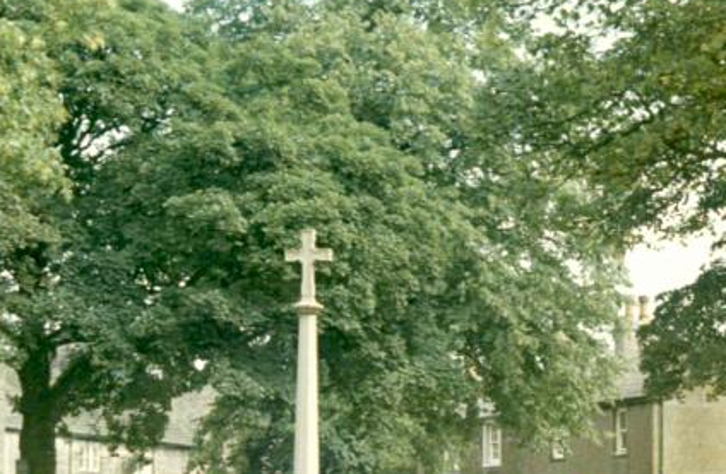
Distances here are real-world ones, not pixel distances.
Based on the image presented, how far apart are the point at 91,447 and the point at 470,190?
41131 millimetres

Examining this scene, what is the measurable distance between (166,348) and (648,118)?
13.8 metres

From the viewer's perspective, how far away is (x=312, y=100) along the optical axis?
35.1m

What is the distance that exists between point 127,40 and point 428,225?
6625mm

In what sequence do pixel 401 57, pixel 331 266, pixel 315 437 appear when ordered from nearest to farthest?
1. pixel 315 437
2. pixel 331 266
3. pixel 401 57

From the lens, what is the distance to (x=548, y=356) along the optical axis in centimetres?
3812

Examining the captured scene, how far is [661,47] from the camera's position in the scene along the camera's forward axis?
64.8ft

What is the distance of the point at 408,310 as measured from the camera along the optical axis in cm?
3484

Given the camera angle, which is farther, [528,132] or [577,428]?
[577,428]

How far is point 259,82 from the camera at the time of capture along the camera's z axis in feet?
115

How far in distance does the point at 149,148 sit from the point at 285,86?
347cm

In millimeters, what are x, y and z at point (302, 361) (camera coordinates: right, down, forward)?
(-899, 1849, 26288)

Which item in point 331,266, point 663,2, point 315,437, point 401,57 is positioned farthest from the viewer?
point 401,57

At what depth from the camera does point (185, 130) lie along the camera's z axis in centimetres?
3234

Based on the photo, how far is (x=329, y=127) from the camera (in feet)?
112

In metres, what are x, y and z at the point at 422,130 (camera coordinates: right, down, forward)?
(1.22, -2.19, 36.74)

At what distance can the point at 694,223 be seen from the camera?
30.5 meters

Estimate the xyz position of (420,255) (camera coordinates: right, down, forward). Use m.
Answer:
(1.08, 0.35, 33.31)

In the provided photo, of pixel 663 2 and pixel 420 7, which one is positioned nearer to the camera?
pixel 663 2

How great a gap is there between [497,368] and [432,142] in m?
4.90

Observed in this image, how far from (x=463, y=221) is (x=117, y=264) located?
7.00 m

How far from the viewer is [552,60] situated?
21.6 meters

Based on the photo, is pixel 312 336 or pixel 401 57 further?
pixel 401 57
